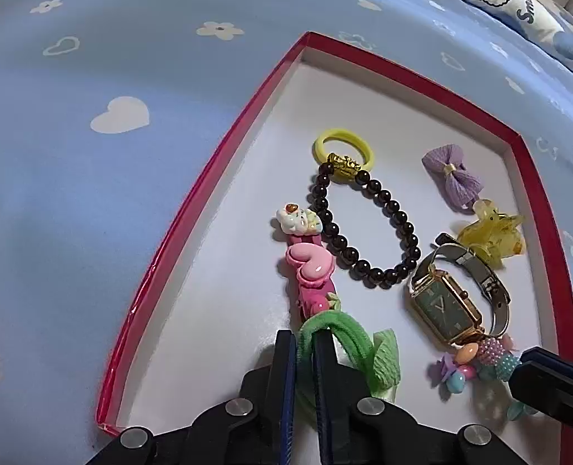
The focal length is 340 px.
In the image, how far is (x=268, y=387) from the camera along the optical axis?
0.276 ft

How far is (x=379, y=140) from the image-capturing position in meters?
0.22

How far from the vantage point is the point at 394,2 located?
0.44 meters

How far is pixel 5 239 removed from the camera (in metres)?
0.13

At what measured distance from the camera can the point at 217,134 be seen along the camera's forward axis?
192 millimetres

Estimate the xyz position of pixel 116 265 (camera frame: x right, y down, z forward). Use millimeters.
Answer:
(-74, 13, 137)

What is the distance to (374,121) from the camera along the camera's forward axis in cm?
23.4

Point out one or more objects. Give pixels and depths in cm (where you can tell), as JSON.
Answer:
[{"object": "pink clip", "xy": [310, 268], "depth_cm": 14.0}, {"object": "watch", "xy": [452, 304], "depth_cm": 14.2}, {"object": "red-rimmed white tray", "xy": [209, 184], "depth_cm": 14.8}, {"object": "dark bead bracelet", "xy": [370, 229]}, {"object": "yellow hair tie", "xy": [343, 146]}, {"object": "green bow hair tie", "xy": [354, 346]}]

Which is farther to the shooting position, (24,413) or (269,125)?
(269,125)

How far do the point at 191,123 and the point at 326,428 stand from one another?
17.7 cm

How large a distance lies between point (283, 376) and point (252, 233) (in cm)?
8.2

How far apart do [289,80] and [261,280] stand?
0.16 meters

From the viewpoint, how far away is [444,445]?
60mm

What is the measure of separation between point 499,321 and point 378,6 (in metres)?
0.45

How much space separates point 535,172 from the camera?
222 millimetres

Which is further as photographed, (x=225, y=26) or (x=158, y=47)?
(x=225, y=26)

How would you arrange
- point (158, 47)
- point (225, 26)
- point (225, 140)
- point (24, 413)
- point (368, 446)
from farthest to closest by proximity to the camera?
point (225, 26), point (158, 47), point (225, 140), point (24, 413), point (368, 446)

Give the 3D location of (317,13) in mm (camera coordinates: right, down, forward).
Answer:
(33, -252, 335)
